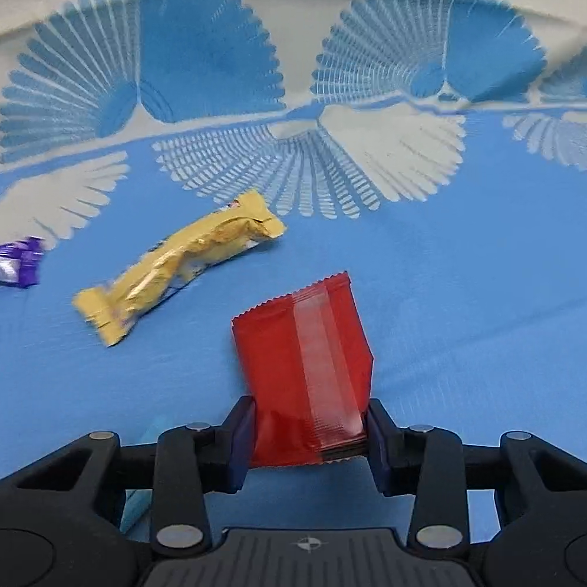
Query: In a depth map coloured red for near and blue for far, would the yellow bar be redder than the red packet at [309, 370]?
Result: No
Query: Which word wrongly describes where the yellow bar is relative to the red packet at [309, 370], right or left?
Result: Right
Query: If this photo were rotated 180 degrees, would the yellow bar end up to the right or left of the red packet at [309, 370]?
Result: Right
Query: If the red packet at [309, 370] and the yellow bar swapped places, would the red packet at [309, 370] end up farther from the camera than it is now?
Result: Yes
